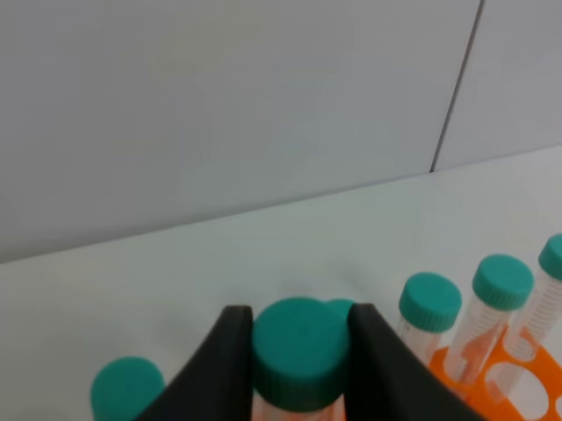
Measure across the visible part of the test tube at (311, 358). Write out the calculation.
True span: about 1.8 cm
Edge pixels: (253, 358), (347, 359)
Apparent span = sqrt((347 - 253)^2 + (359 - 358)^2) = 94 px
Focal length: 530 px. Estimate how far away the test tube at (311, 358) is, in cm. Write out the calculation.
Depth = focal length * true span / apparent span = 530 * 1.8 / 94 = 10.1 cm
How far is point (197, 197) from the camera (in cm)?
40.7
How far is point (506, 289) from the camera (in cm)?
20.5
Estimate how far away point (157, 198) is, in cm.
39.3
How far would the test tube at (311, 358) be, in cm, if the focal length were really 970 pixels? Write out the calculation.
Depth = focal length * true span / apparent span = 970 * 1.8 / 94 = 18.6 cm
